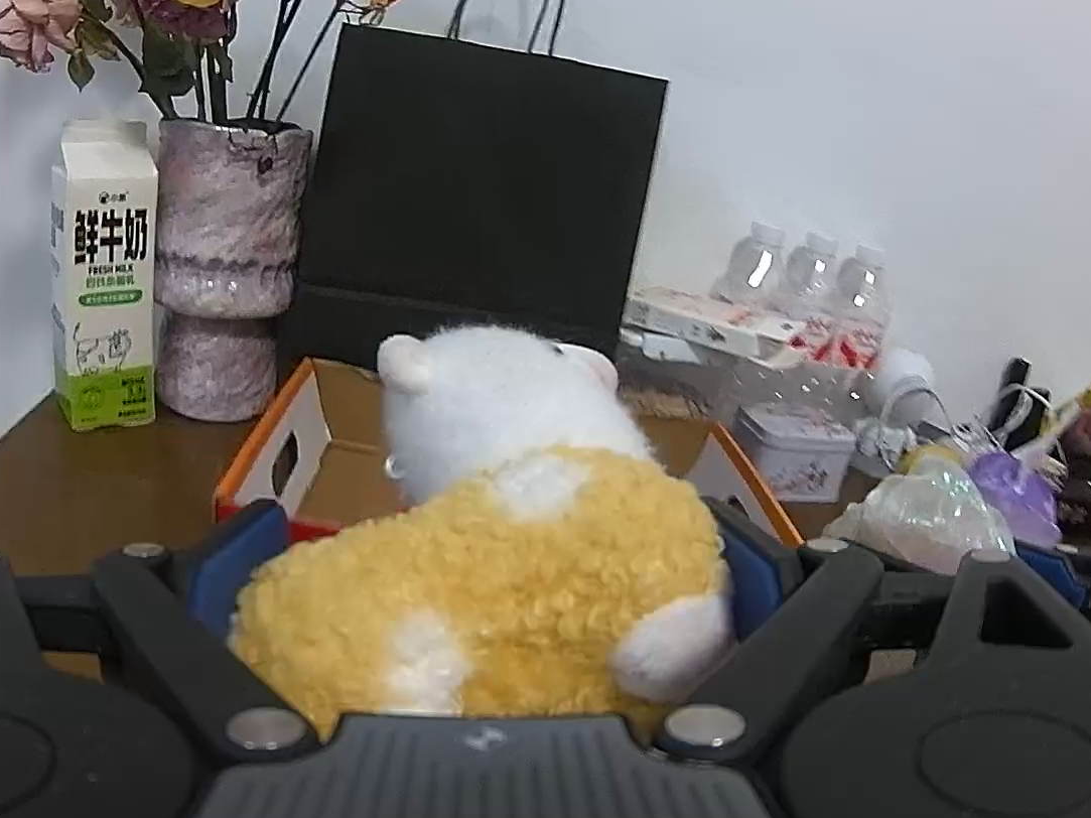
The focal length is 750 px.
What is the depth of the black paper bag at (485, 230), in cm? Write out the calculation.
Actual size ≈ 25.3 cm
Edges: (305, 194), (633, 260)
Apparent size = √((633 - 305)² + (260 - 194)²) = 335 px
Depth = focal length · actual size / apparent size = 750 · 25.3 / 335 = 56.6 cm
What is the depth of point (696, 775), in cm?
5.3
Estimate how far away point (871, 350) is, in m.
0.678
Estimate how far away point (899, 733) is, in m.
0.053
